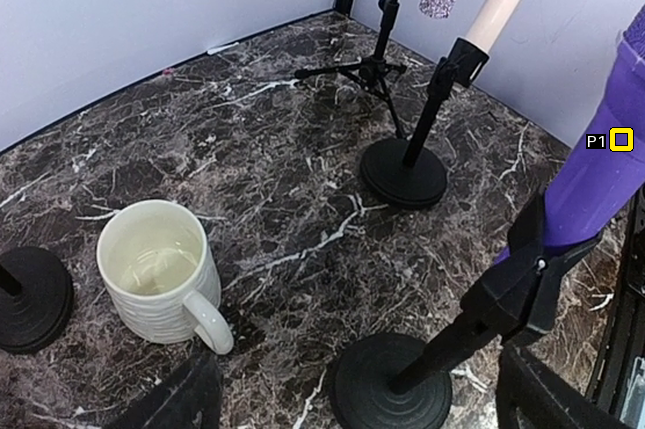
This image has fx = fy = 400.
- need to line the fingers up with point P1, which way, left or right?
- right
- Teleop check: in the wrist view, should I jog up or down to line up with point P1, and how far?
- up 4.4 cm
